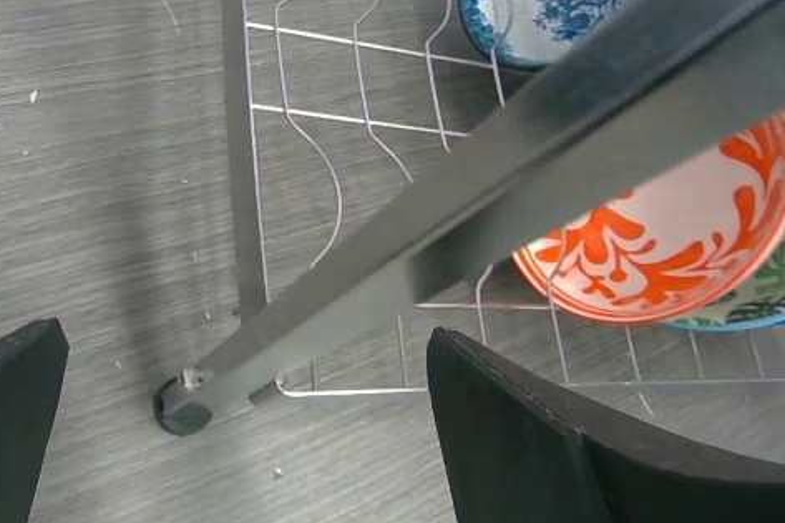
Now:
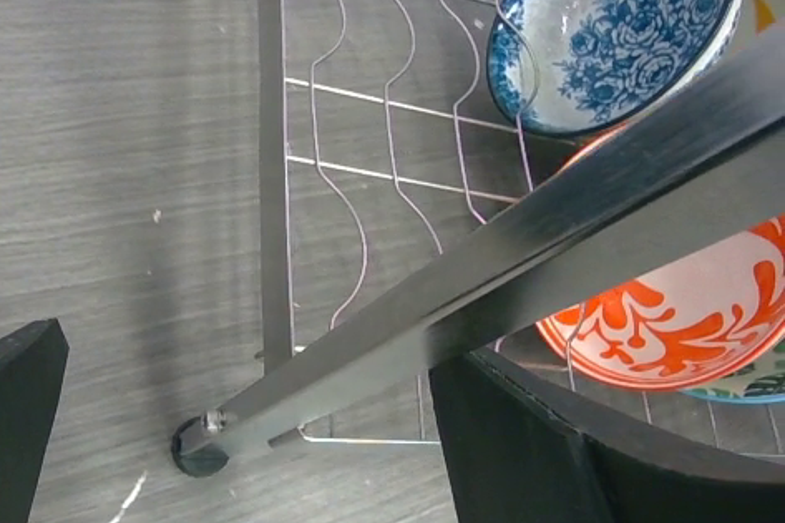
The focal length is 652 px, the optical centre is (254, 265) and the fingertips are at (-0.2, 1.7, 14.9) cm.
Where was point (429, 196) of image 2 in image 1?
[403, 138]
